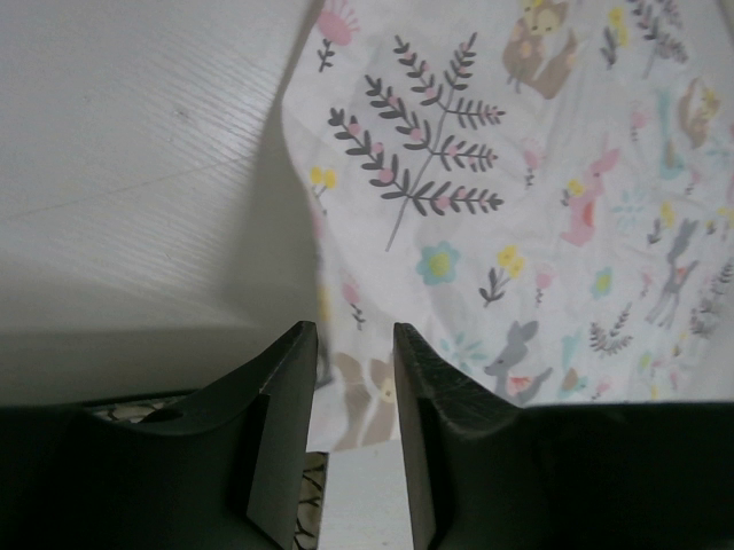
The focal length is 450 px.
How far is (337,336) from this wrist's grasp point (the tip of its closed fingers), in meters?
0.077

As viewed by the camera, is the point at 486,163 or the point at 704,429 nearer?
the point at 704,429

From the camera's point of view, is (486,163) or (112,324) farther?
(486,163)

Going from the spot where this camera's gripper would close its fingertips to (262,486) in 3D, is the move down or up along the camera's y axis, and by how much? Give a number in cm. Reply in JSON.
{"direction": "down", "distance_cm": 2.3}

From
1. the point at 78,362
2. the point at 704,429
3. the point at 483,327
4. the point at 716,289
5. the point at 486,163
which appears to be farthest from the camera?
the point at 716,289

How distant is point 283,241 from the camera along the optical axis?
7.77 inches

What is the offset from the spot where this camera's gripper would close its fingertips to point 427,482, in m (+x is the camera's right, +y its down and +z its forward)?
(0.016, 0.019, -0.071)

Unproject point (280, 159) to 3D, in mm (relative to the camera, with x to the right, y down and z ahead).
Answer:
(-38, -51, 188)

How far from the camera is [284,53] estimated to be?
0.586ft

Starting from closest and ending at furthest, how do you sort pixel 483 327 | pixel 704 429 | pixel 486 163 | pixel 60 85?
pixel 704 429 < pixel 60 85 < pixel 486 163 < pixel 483 327

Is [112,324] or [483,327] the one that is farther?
[483,327]

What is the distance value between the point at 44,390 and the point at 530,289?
0.878 feet

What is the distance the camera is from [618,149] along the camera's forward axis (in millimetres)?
318

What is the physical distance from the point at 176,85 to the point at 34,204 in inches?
2.47

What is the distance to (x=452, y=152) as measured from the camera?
23.6 cm

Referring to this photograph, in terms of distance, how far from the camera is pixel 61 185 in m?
0.150

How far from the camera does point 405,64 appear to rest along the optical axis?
209mm

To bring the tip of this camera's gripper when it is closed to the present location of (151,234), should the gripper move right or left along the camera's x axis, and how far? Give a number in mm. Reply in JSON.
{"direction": "left", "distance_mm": 77}

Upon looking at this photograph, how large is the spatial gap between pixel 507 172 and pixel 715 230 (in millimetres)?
318

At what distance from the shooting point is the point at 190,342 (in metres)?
0.186

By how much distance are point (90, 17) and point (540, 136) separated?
0.762 ft

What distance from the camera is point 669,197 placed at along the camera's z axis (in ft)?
1.229

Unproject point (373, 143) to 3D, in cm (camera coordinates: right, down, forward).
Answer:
(0.1, -6.4, 20.9)

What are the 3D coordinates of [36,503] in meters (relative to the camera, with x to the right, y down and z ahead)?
(-0.025, 0.017, 0.034)

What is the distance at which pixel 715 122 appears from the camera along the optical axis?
39.0cm

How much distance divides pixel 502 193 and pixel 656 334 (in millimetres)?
271

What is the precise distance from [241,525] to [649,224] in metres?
0.396
